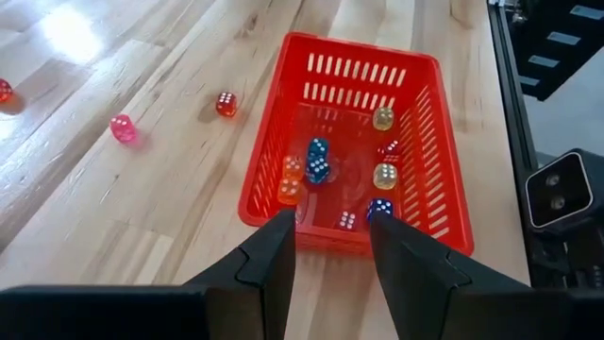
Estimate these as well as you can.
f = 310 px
Which sideways error, right or left from the camera's view, does the red die at column 227, row 100 have when the gripper is the reference? Return JSON.
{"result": "left"}
Cutting the photo along a vertical line between the blue die at column 317, row 166 and the pink die at column 123, row 127, which half, right or left, would the pink die at column 123, row 127 end up in? Return JSON.
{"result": "left"}
In a mirror-image copy of the picture, is the pink die at column 123, row 127 farther left than the blue die at column 317, row 166? Return JSON.
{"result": "no"}
To bring the red die at column 227, row 100 and the gripper together by moving only the gripper, which way should it go in the camera view: left or right? Return JSON.
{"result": "left"}
